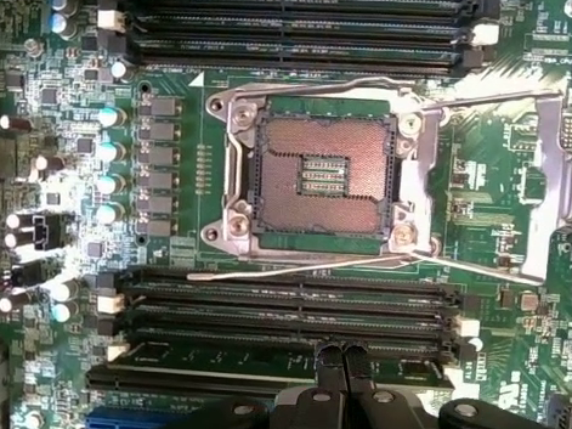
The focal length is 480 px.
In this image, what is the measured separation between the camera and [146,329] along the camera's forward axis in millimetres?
211

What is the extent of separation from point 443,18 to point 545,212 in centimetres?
9.4

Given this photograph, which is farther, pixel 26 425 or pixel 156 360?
pixel 26 425

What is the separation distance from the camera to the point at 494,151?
0.197m

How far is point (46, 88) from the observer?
0.213 metres

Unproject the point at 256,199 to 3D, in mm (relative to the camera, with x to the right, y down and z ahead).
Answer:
(-12, -6, 206)

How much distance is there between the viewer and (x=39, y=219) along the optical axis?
0.209 meters

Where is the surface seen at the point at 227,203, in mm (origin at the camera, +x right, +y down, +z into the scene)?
(-25, -5, 206)

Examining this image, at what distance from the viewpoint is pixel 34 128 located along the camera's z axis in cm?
21.6

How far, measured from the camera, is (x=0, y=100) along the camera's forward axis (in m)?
0.217

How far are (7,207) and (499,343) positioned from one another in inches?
8.94

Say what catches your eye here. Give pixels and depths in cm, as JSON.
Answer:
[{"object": "ram", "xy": [225, 350], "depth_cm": 20.4}, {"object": "empty processor socket", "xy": [322, 174], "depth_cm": 20.3}]

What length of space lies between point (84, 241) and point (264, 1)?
130 millimetres

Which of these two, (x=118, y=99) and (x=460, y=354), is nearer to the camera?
(x=460, y=354)

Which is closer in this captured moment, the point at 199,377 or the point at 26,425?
the point at 199,377

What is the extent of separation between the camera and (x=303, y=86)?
0.654 ft

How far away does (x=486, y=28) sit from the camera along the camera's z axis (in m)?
0.178

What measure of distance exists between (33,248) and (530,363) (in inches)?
8.93
